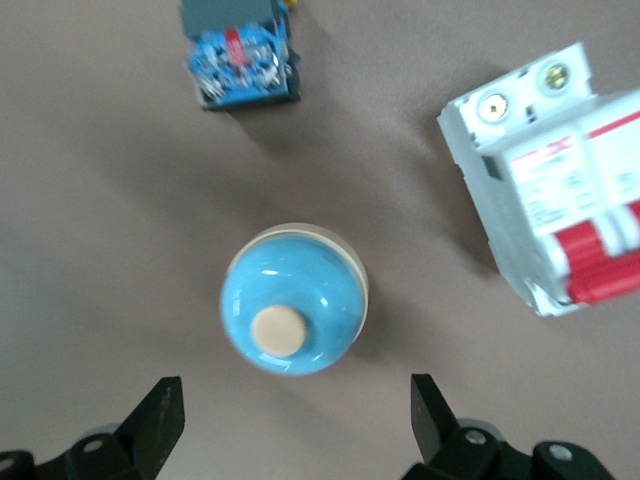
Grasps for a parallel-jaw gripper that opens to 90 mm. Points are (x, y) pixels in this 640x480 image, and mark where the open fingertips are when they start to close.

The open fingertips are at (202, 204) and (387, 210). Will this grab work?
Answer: No

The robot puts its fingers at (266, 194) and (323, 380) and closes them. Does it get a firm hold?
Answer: Yes

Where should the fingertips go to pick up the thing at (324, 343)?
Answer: [[213, 248], [382, 330]]

